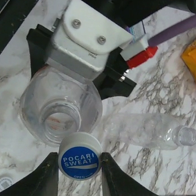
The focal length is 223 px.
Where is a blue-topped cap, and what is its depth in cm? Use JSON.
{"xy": [79, 156], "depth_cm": 13.6}
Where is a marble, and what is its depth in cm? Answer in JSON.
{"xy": [164, 170], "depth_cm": 59.7}
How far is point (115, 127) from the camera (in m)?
0.507
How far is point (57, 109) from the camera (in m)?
0.160
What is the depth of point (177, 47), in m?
0.587
